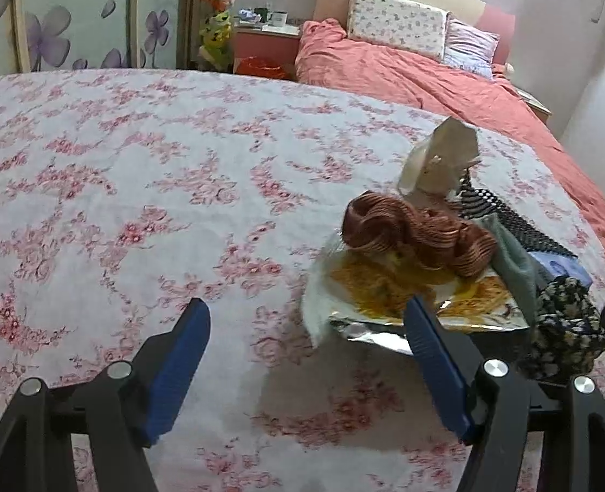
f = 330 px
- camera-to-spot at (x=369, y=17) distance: 163.6cm
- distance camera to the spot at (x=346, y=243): 18.7cm
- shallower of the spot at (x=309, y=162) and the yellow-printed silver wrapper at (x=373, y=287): the yellow-printed silver wrapper at (x=373, y=287)
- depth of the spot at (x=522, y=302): 16.6cm
